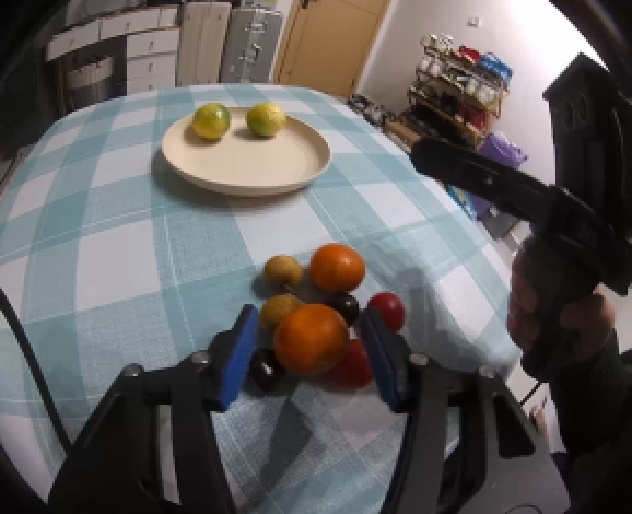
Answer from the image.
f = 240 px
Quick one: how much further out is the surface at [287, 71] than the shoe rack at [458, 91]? About 78.3 cm
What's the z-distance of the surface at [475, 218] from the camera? About 104.1 cm
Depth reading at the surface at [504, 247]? About 146.8 cm
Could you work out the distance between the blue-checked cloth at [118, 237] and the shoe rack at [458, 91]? About 204.2 cm
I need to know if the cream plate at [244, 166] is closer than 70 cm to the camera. Yes
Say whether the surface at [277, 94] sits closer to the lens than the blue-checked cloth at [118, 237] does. No
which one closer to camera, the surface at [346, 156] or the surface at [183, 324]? The surface at [183, 324]
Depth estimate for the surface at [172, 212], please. About 21.7 cm
